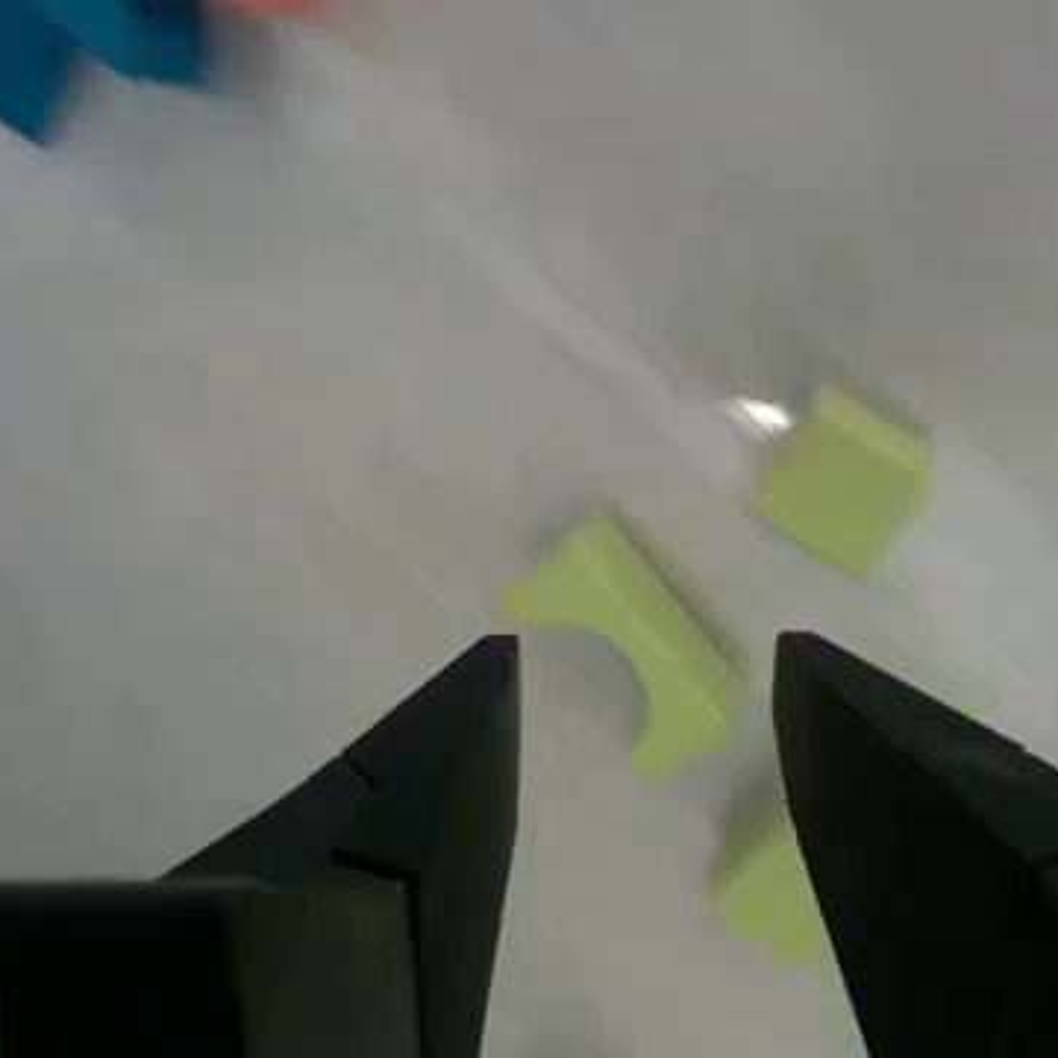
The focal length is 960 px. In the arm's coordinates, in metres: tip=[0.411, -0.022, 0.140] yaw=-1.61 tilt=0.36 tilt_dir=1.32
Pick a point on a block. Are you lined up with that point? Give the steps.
Block: at (841, 486)
Going straight down, the gripper lands at: (804, 476)
Offset right in the picture ~ 0.008 m
Offset up in the picture ~ -0.002 m
Picture right, in the arm's axes = (cos(yaw), sin(yaw)) = (cos(-1.61), sin(-1.61)) = (-0.039, -0.999)
Picture up, in the arm's axes = (-sin(yaw), cos(yaw)) = (0.999, -0.039)
Move = offset right * picture right + offset up * picture up = 0.008 * (-0.039, -0.999) + (-0.002) * (0.999, -0.039) = (-0.002, -0.008) m
New position = tip + move = (0.411, -0.022) + (-0.002, -0.008) = (0.409, -0.030) m
Distance to move = sqrt((-0.002)**2 + (-0.008)**2) = 0.008 m
Lined up (within 0.02 m)? 0.008 < 0.02, so yes
